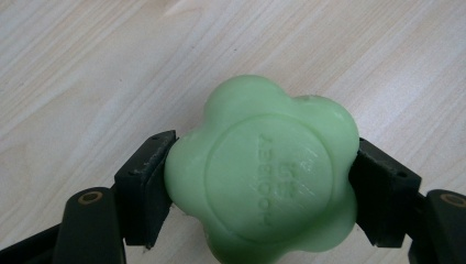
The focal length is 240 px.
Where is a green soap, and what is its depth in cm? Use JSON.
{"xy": [257, 166], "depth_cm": 7.0}
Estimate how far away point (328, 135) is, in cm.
7.2
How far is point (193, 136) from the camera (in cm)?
7.4
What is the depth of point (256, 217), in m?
0.072
